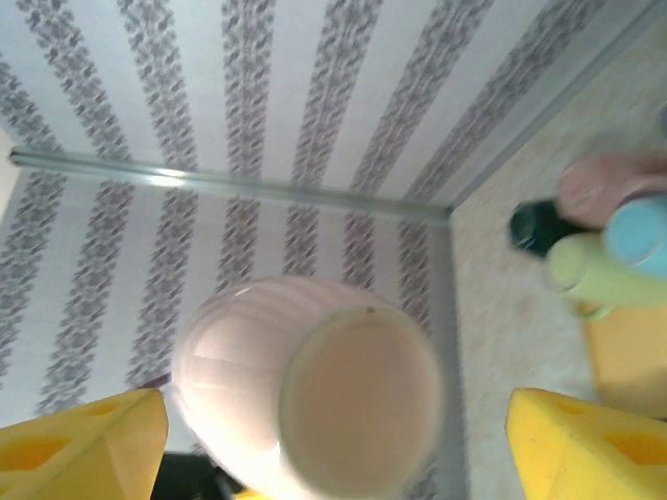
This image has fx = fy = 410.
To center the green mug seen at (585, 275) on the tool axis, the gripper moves 25 cm to the right and 12 cm down.
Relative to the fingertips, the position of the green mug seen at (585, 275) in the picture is higher.
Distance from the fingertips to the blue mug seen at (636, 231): 37 cm.
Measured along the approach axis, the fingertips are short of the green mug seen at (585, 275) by 28 cm.
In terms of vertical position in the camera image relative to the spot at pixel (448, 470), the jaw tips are further up.
